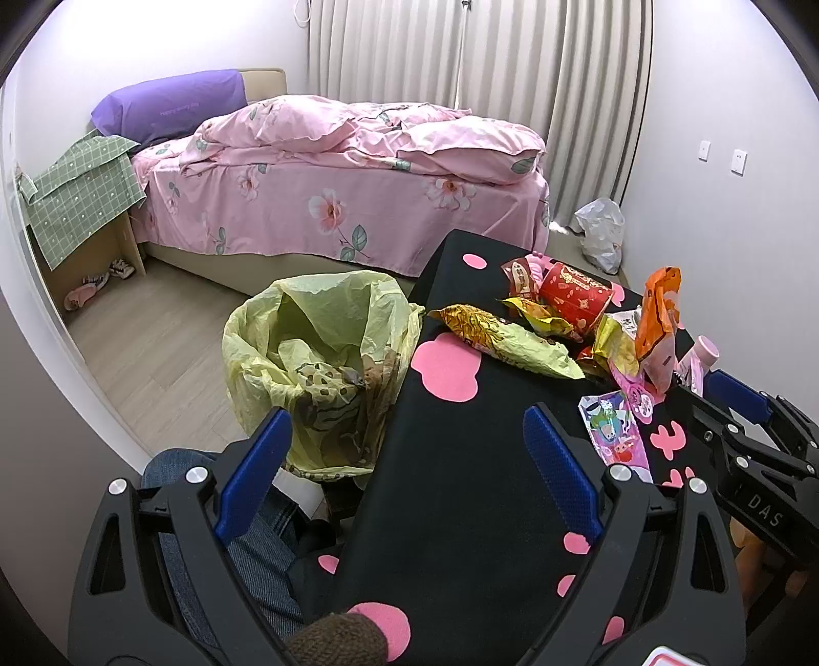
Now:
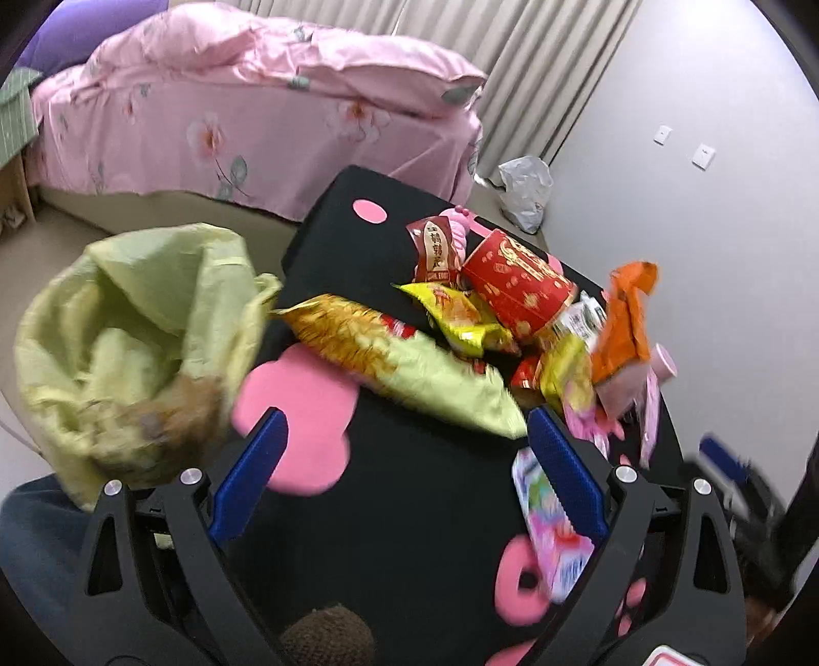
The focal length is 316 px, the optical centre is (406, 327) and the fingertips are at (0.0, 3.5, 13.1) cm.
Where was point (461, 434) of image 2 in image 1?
[543, 379]
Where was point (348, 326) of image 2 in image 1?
[475, 317]
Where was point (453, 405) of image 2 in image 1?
[536, 360]
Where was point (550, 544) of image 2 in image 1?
[608, 454]
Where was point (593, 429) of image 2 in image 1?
[639, 389]
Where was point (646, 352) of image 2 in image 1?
[670, 329]
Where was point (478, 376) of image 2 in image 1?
[551, 345]
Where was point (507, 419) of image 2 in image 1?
[571, 369]
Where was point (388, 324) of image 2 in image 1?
[496, 317]
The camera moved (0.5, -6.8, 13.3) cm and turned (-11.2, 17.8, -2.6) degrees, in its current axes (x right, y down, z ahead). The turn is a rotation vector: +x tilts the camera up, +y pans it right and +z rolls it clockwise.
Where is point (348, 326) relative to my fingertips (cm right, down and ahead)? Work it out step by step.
Match in image 1: (475, 317)
Lens distortion: small
With the camera's turn undone = (475, 317) rotated by (11.2, -17.8, 2.6) degrees = (378, 255)
Parallax in y = 255 − 326 = -71 px
Pixels from centre = 255 − 327 = -72 px
Depth = (focal length × move down − pixels from centre × move ahead) ÷ parallax = (316 × (-6.8) − (-72) × 13.3) ÷ (-71) = (-2148.8 − (-957.6)) ÷ (-71) = -1191.2 ÷ (-71) = 16.8 cm
Right of the camera = (x − centre x) × depth ÷ focal length = (348 − 406) × 16.8 ÷ 316 = -3.1 cm
Down from the camera = (y − centre y) × depth ÷ focal length = (326 − 327) × 16.8 ÷ 316 = -0.1 cm
From the fingertips = (right, down, depth) − fingertips = (-3.1, -0.1, 16.8) − (0.0, 3.5, 13.1) = (-3.1, -3.6, 3.7) cm
Is that point where the fingertips would close? no
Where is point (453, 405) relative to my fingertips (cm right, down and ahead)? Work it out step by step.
Match in image 1: (536, 360)
Lens distortion: small
With the camera's turn undone = (536, 360) rotated by (11.2, -17.8, 2.6) degrees = (431, 301)
Parallax in y = 301 − 405 = -104 px
Pixels from centre = 301 − 327 = -26 px
Depth = (focal length × move down − pixels from centre × move ahead) ÷ parallax = (316 × (-6.8) − (-26) × 13.3) ÷ (-104) = (-2148.8 − (-345.8)) ÷ (-104) = -1803 ÷ (-104) = 17.3 cm
Right of the camera ≈ 2.7 cm
Down from the camera ≈ 4.4 cm
From the fingertips = (right, down, depth) − fingertips = (2.7, 4.4, 17.3) − (0.0, 3.5, 13.1) = (2.7, 0.9, 4.2) cm
Is that point where the fingertips would close? no
